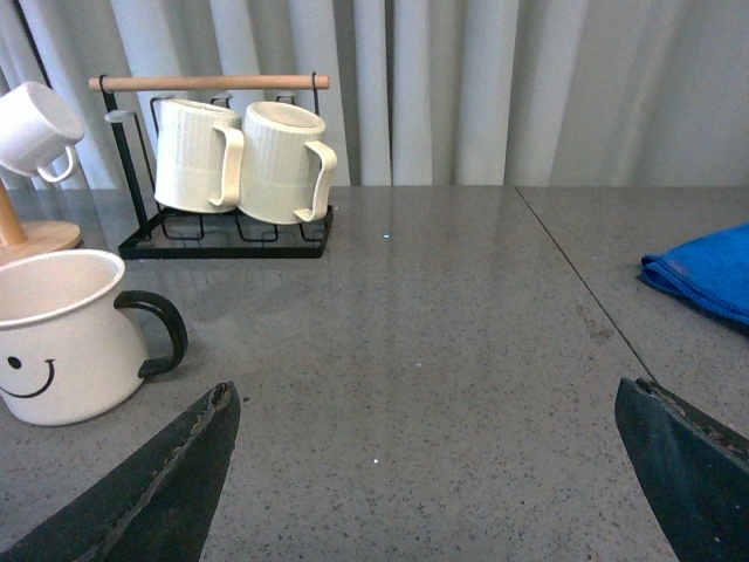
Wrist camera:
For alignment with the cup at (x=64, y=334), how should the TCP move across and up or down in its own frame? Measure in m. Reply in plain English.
The in-plane displacement from the gripper axis to the cup at (x=64, y=334) amounts to 0.188 m left and 0.088 m down.

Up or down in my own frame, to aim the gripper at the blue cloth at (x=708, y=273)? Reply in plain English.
To aim directly at the blue cloth at (x=708, y=273), the end effector must shift, in its own frame, down.

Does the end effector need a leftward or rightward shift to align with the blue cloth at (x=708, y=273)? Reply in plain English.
For alignment with the blue cloth at (x=708, y=273), the direction of travel is right.

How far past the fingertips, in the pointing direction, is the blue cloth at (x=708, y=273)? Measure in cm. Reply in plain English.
The approach depth from the fingertips to the blue cloth at (x=708, y=273) is about 29.6 cm.

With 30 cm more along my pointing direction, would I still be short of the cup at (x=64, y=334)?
nope

